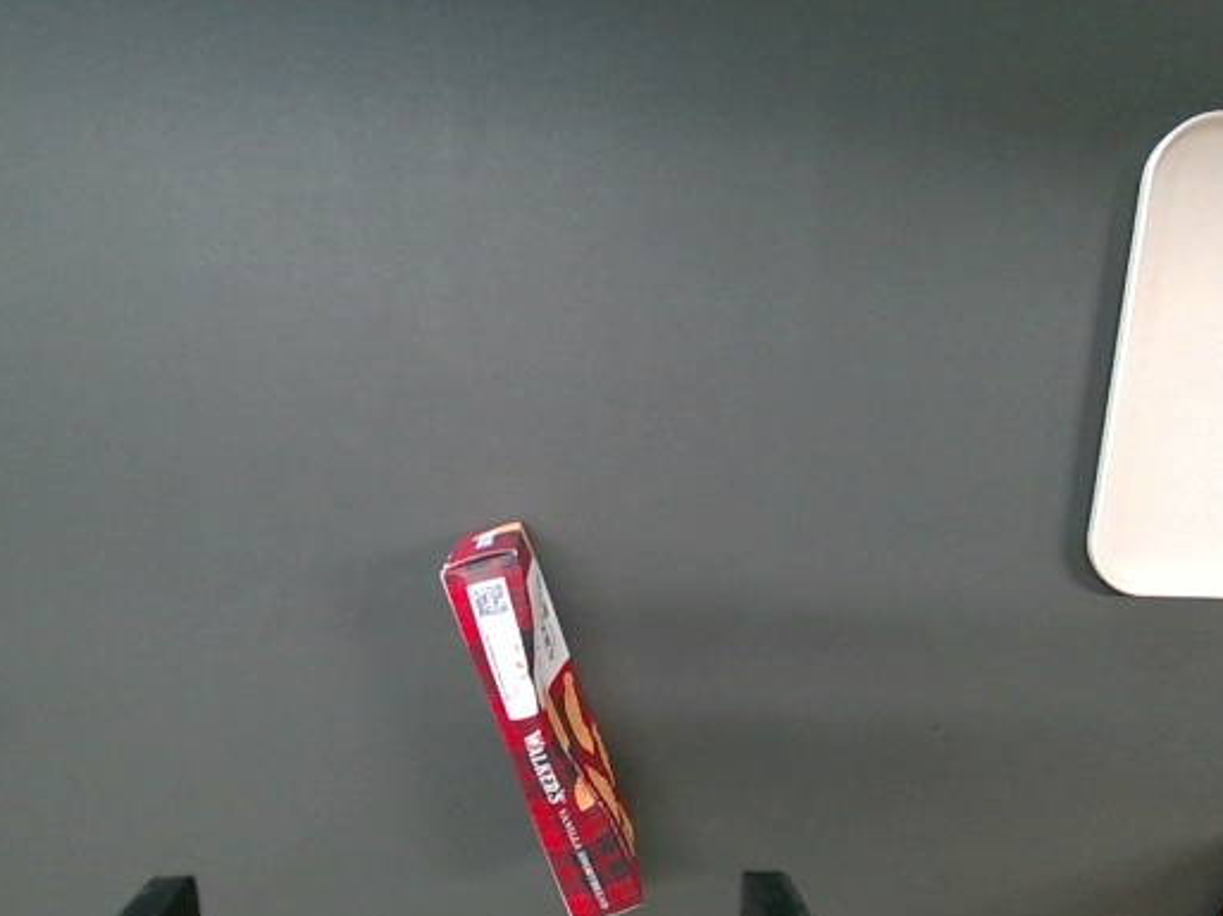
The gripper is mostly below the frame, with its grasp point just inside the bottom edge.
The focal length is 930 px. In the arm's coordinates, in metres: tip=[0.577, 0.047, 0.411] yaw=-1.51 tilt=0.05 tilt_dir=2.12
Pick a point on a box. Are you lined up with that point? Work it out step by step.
Box: at (547, 726)
Where the gripper would land: (537, 541)
Offset right in the image ~ 0.008 m
Offset up in the image ~ -0.083 m
Image right, in the arm's axes = (cos(yaw), sin(yaw)) = (cos(-1.51), sin(-1.51)) = (0.061, -0.998)
Image up, in the arm's axes = (-sin(yaw), cos(yaw)) = (0.998, 0.061)
Move = offset right * image right + offset up * image up = 0.008 * (0.061, -0.998) + (-0.083) * (0.998, 0.061) = (-0.082, -0.013) m
Target = tip + move = (0.577, 0.047) + (-0.082, -0.013) = (0.495, 0.034) m
Distance to move = sqrt((-0.082)**2 + (-0.013)**2) = 0.083 m
Lined up (within 0.02 m)? 0.083 >= 0.02, so no
